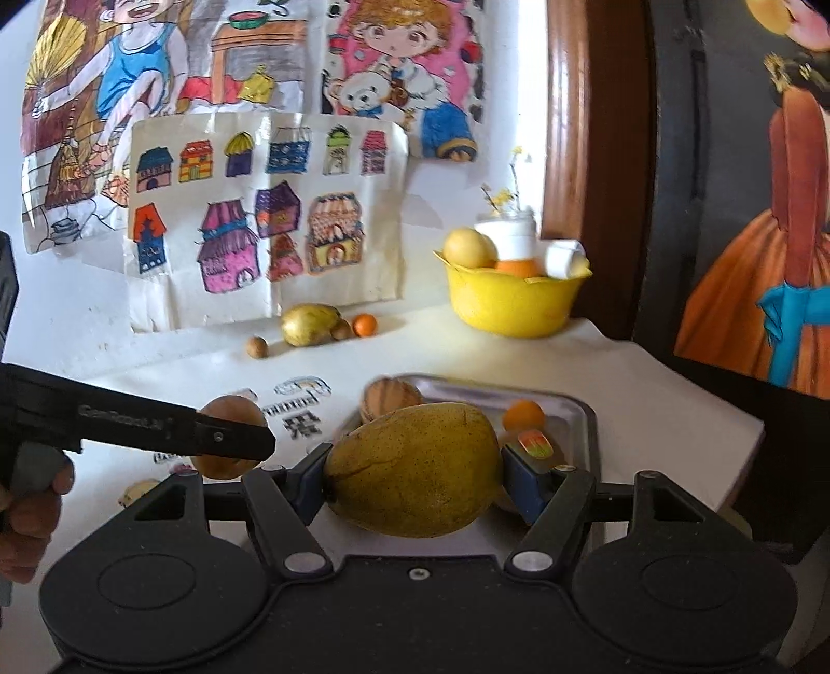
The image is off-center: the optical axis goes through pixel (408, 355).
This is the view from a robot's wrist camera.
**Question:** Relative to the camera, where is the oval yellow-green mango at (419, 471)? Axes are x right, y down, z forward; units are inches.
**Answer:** (0.0, 1.3, 4.4)

